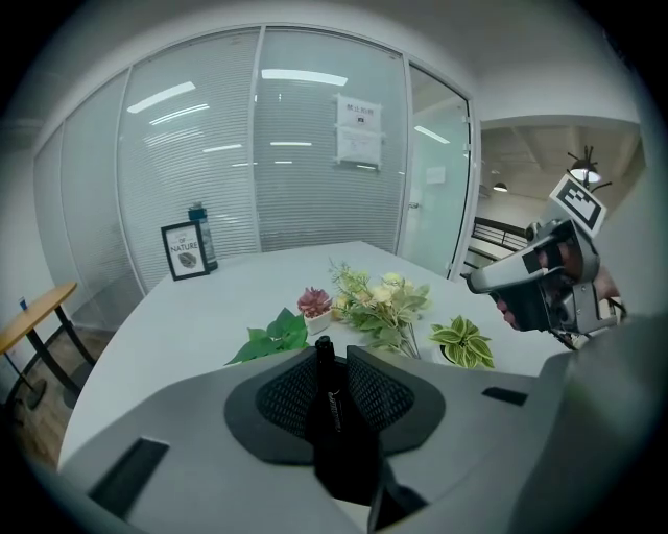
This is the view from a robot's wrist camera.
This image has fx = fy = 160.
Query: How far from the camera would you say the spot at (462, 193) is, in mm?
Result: 1302 mm
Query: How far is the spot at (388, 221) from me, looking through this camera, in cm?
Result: 116.7 cm
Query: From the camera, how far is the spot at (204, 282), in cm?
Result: 44.4 cm
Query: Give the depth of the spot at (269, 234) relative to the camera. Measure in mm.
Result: 964 mm
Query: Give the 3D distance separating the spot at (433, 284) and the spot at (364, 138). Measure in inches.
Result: 40.3 in
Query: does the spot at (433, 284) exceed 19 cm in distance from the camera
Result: Yes
